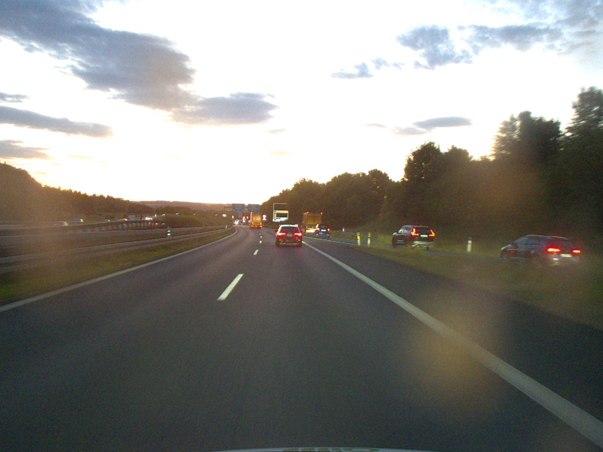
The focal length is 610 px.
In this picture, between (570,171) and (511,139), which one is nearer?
(570,171)

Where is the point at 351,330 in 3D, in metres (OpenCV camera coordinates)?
(0.74, 1.46, 8.96)

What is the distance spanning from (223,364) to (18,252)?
10.1 metres

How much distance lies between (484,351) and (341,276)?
10.4 m

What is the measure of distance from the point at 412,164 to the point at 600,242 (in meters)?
37.9

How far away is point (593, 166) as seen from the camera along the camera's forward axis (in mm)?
38705

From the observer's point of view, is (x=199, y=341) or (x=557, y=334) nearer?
(x=199, y=341)

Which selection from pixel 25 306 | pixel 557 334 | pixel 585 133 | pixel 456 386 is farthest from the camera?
pixel 585 133

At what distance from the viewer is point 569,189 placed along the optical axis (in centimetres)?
3940

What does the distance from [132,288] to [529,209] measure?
3539 centimetres

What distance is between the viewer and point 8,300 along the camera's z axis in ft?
38.0

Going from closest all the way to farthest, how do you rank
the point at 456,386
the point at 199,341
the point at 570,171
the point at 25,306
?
the point at 456,386, the point at 199,341, the point at 25,306, the point at 570,171

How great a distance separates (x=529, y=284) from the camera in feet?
51.6

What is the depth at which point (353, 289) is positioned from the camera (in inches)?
564

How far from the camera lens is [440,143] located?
7152 centimetres

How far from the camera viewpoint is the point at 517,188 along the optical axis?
1785 inches

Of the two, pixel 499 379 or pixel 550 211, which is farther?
pixel 550 211

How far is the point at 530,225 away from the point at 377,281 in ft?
104

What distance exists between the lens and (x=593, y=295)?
1305cm

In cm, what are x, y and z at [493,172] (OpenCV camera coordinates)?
(1670, -443, 5294)

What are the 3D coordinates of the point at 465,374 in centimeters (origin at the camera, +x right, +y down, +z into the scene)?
(169, 146, 630)

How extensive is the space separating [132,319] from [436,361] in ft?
16.3

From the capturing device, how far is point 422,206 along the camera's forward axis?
2538 inches
